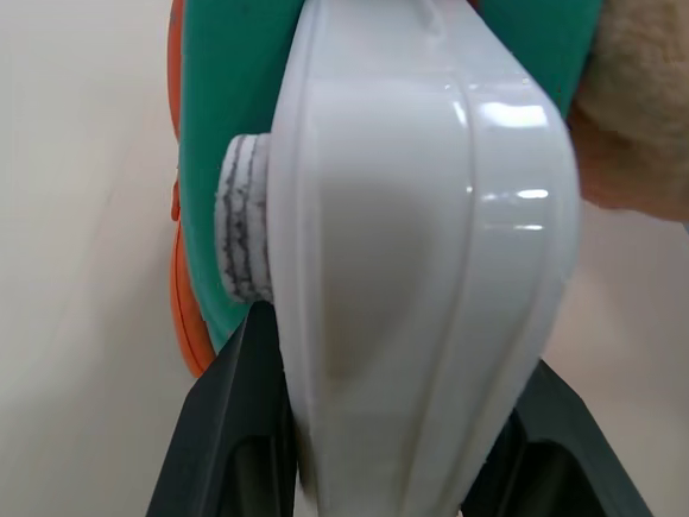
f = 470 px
I'd like the distance from the camera to the flat white plastic box @ (427,276). Answer in millimetres.
56mm
is point (219,237) further away than 40mm from cam
(Y/N)
Y
How far would I have to move to get from point (208,6) to the flat white plastic box @ (427,276) in a straight line, in millimetres?
61mm
Estimate the distance from the camera to point (371,31). Answer in millimetres.
72mm
What's the depth of point (253,220) in this frame, in millimetres?
64mm
What's the range from the camera to point (222,216), in millimetres?
65mm
What's the z-distance of point (289,421) from the camera, in millimetres?
63mm
